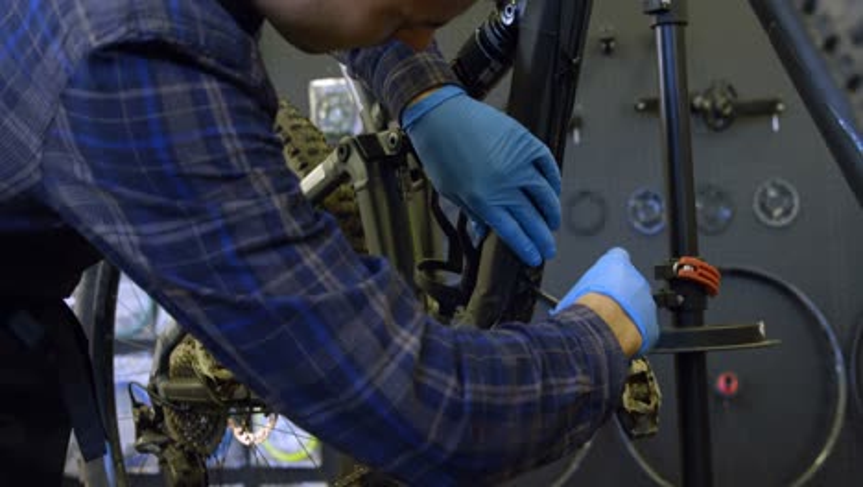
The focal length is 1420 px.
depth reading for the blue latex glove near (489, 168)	1.3 m
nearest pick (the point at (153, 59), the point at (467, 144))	the point at (153, 59)
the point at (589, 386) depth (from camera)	1.0 m
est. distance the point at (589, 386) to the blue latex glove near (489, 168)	0.3 m
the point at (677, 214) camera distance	1.4 m
